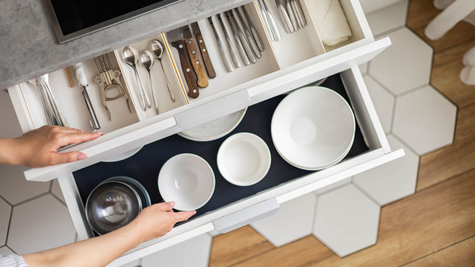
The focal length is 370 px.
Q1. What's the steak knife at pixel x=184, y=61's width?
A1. Just about 2.1 centimeters.

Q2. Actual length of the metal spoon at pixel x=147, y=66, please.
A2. 14.3 centimeters end to end.

